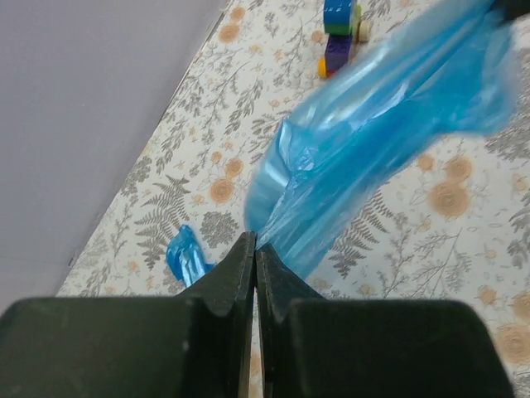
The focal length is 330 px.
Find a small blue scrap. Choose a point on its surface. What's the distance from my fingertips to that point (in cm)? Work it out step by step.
Where the fingertips would meet: pixel (255, 241), depth ≈ 14.9 cm
Small blue scrap: pixel (185, 257), depth ≈ 47.5 cm
Forward = object depth − fingertip depth = 47.5 − 14.9 = 32.6 cm
Right of the fingertips ≈ -10.6 cm
Down from the fingertips ≈ 6.3 cm
Total distance = √(forward² + right² + down²) = √(32.6² + (-10.6)² + 6.3²) = 34.9 cm
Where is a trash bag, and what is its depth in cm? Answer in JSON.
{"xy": [440, 78], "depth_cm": 15.9}
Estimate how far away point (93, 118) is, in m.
0.50
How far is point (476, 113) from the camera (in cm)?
15.9
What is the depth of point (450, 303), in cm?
3.4
